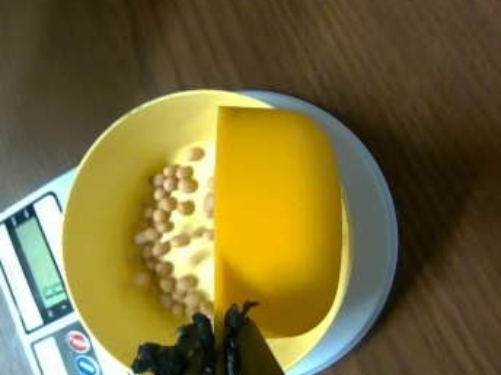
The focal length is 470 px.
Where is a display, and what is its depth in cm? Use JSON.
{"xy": [45, 278], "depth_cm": 27.3}
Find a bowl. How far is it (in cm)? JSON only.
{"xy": [169, 125], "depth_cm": 20.8}
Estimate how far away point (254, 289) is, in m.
0.111
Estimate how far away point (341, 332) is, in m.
0.214
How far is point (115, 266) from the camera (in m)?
0.221
